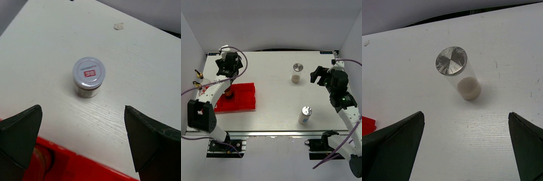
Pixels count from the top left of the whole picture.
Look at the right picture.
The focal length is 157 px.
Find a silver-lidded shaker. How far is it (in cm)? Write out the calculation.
Location: (465, 82)
Opposite edges: (450, 82), (470, 64)
Apparent size = √((470 - 450)² + (82 - 64)²) = 27 px
Actual size ≈ 5.8 cm
Distance = focal length × actual size / apparent size = 157 × 5.8 / 27 = 33.7 cm
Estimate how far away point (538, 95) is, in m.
0.401
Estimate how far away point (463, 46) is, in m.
0.523
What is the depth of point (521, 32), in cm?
48.6
